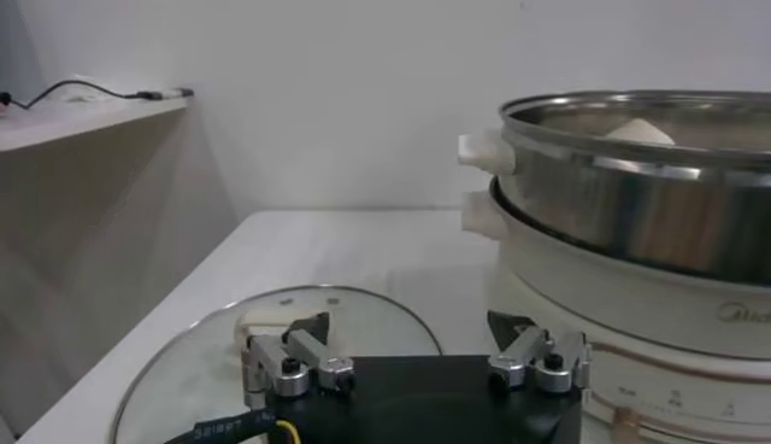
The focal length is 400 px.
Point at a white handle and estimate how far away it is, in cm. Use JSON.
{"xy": [486, 153], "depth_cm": 31.8}
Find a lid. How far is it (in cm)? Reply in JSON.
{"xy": [186, 390], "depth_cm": 35.5}
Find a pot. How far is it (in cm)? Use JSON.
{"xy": [663, 205], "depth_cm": 22.0}
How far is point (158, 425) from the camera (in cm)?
32.3
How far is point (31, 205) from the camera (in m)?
0.784
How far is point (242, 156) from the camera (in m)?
0.714
